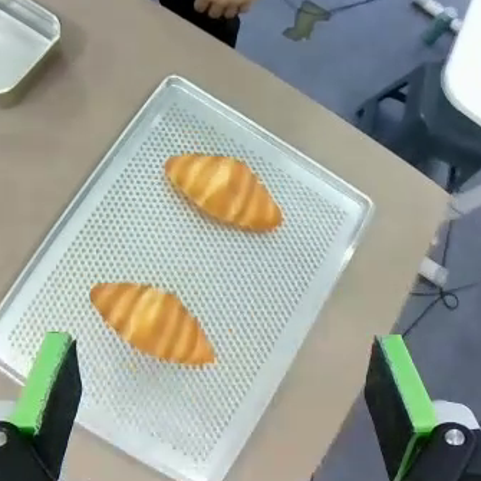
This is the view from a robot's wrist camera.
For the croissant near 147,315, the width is 7 centimeters.
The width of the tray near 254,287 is 31 centimeters.
